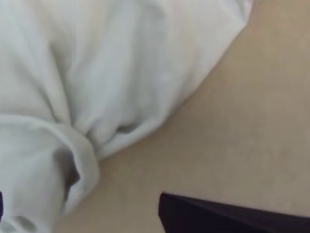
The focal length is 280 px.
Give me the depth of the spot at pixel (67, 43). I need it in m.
0.161 m

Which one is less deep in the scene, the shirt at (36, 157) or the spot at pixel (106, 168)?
the shirt at (36, 157)

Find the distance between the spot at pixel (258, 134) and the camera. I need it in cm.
19.4 cm

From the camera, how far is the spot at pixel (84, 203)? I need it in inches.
6.7 in

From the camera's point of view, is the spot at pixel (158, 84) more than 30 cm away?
no

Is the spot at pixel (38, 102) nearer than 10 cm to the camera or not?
no

